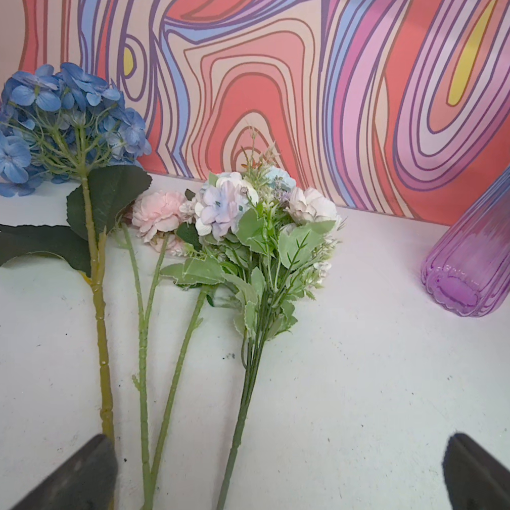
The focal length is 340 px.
Q: In the camera's view, would moving the gripper a little to the right bring it sideways nearer to the blue hydrangea at pixel (61, 122)?
1) no 2) yes
A: 1
Q: If a tag for the gripper must sit beside it facing the blue hydrangea at pixel (61, 122), should it go on the gripper's left or right side?
1) left 2) right
A: 1
Q: Which side of the purple-blue vase at pixel (500, 228) do I put my fingers on to slide it closer to the gripper, left or right, in the camera view?
1) left 2) right
A: 2
Q: Treating the image as a 2D array with row 0 at the bottom, is the purple-blue vase at pixel (500, 228) in a lower-numbered row than the blue hydrangea at pixel (61, 122)?
1) no 2) yes
A: 2
